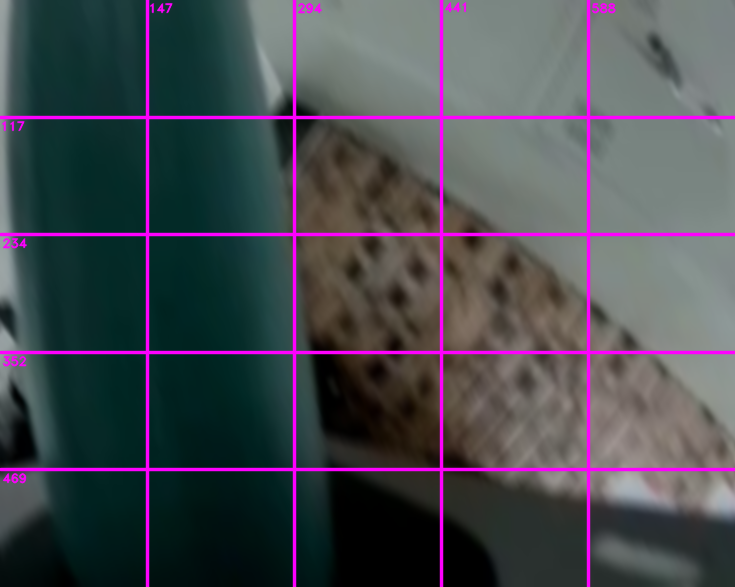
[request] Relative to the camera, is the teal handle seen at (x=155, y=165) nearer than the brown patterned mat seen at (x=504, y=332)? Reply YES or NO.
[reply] YES.
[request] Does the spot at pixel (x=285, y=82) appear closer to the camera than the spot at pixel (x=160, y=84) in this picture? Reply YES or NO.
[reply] NO.
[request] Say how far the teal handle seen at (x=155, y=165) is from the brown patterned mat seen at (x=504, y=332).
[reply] 37.7in.
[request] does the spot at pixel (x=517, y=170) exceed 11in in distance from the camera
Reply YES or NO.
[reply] YES.
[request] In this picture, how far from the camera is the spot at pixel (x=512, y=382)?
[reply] 37.2in.
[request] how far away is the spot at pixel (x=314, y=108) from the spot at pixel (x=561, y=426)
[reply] 37.4in.
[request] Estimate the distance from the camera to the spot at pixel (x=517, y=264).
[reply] 36.7in.
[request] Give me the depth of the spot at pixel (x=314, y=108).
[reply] 34.8in.
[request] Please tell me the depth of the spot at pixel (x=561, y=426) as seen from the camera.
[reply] 37.4in.
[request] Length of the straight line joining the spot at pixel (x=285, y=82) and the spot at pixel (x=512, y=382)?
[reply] 33.7in.
